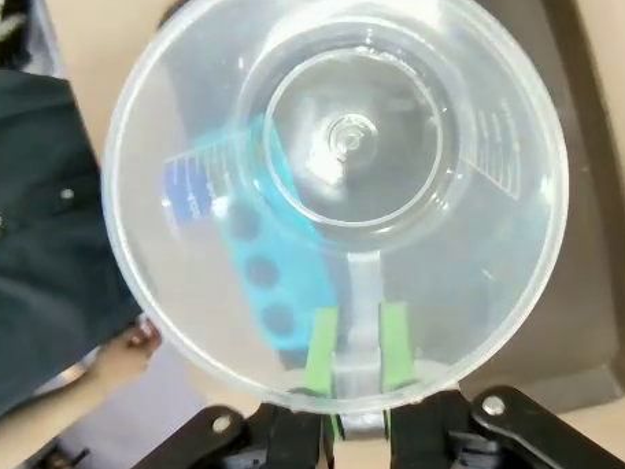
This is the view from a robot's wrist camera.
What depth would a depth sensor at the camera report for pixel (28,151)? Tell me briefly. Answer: Pixel (28,151) sits 47.2 centimetres from the camera.
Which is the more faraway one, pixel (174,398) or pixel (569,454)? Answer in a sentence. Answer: Between pixel (174,398) and pixel (569,454), the object deeper in the scene is pixel (174,398).
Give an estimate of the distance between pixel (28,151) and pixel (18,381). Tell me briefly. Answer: Pixel (28,151) and pixel (18,381) sit about 24.7 centimetres from each other.
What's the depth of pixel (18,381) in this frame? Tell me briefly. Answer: The scene depth at pixel (18,381) is 44.9 centimetres.
